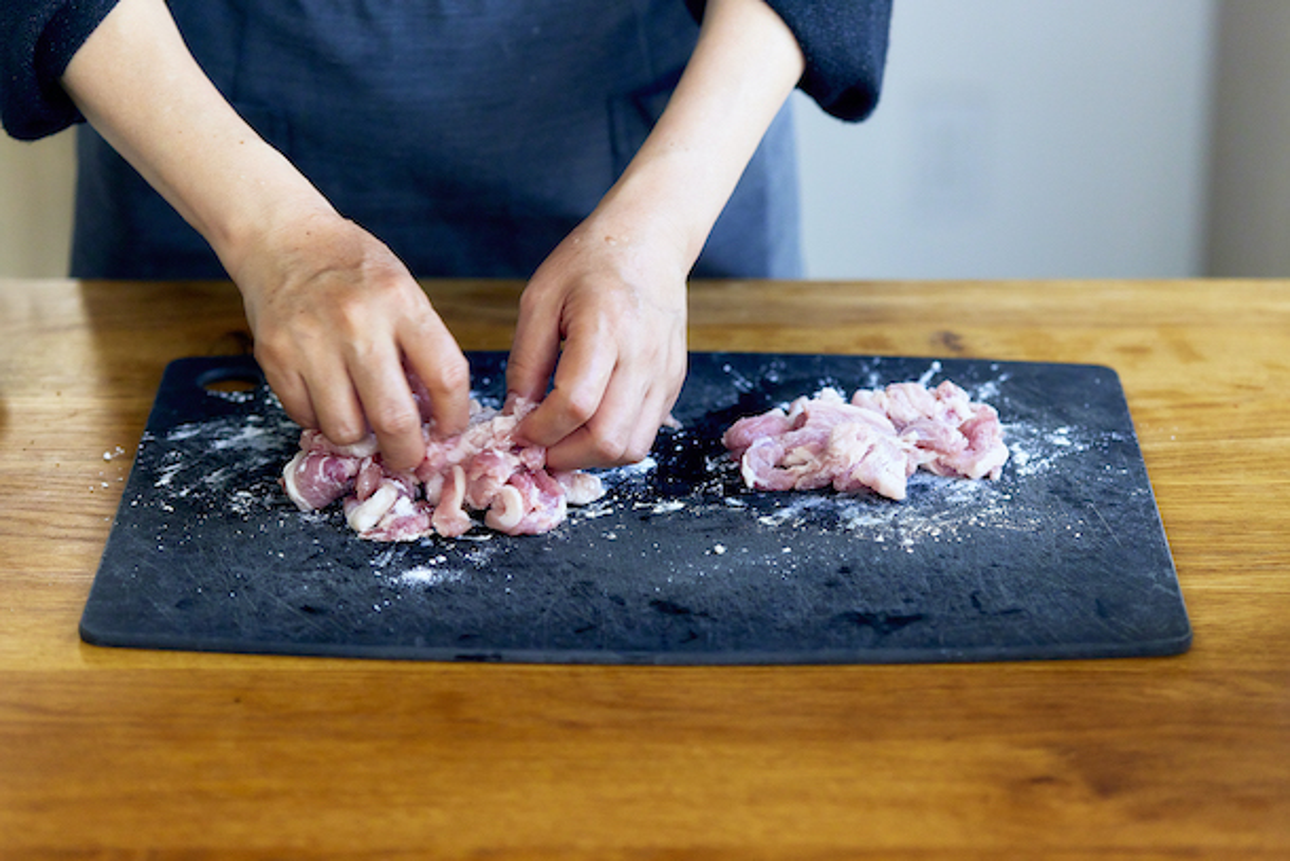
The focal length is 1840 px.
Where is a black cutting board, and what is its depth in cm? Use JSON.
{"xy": [665, 540], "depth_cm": 77.1}
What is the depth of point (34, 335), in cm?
96.9
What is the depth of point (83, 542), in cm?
78.0
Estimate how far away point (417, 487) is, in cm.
80.5
